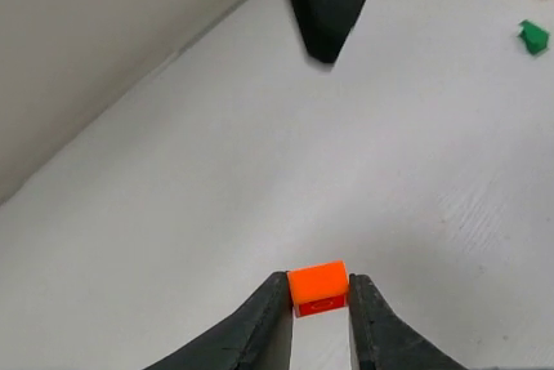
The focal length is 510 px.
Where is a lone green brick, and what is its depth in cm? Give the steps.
Location: (534, 36)
Endpoints: (519, 23), (545, 49)
Span in pixels = sqrt((545 - 519)**2 + (49 - 23)**2) = 37 px
Physical span ~ 3.6 cm
Distance from the camera = focal length * physical span / span in pixels = 510 * 3.6 / 37 = 49.6 cm
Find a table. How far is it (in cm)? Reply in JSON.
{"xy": [503, 196], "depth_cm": 41.8}
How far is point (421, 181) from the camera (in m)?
0.441
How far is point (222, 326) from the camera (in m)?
0.101
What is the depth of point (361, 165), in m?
0.463
